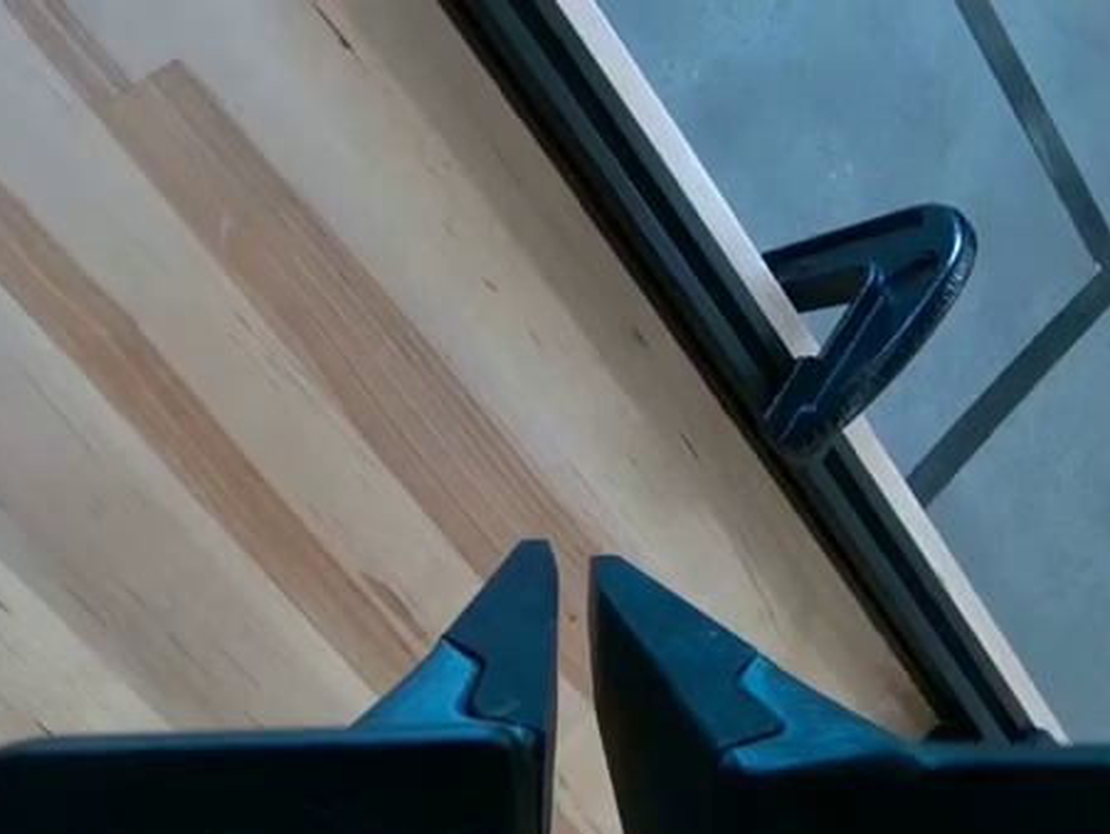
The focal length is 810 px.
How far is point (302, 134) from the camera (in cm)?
21.9
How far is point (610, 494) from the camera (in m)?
0.252
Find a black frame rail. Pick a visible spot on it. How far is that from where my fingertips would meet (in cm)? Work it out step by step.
Where the fingertips would meet: pixel (590, 583), depth ~ 10.9 cm
Black frame rail: pixel (716, 319), depth ~ 24.8 cm
Forward = object depth - fingertip depth = 24.8 - 10.9 = 13.9 cm
Right of the fingertips ~ 5.2 cm
Down from the fingertips ~ -5.8 cm
Total distance = sqrt(forward**2 + right**2 + down**2) = sqrt(13.9**2 + 5.2**2 + (-5.8)**2) = 15.9 cm
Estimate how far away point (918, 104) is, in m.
1.386
